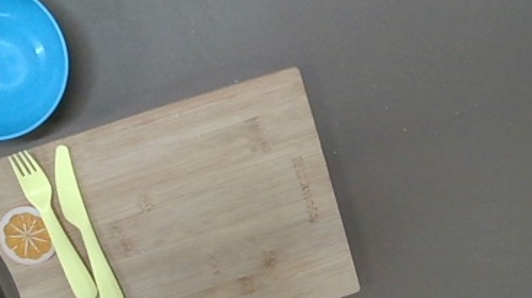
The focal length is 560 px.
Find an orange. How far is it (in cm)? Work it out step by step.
Position in the image: (25, 239)
Edge pixels: (12, 210), (34, 262)
Size in pixels = sqrt((34 - 12)^2 + (262 - 210)^2) = 56 px
Actual size: about 5.4 cm
Depth = focal length * actual size / size in pixels = 560 * 5.4 / 56 = 54.0 cm
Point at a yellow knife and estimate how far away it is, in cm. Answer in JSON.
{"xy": [67, 185], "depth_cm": 52.8}
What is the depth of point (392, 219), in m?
0.577
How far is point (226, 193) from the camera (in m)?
0.545
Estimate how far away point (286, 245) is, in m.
0.559
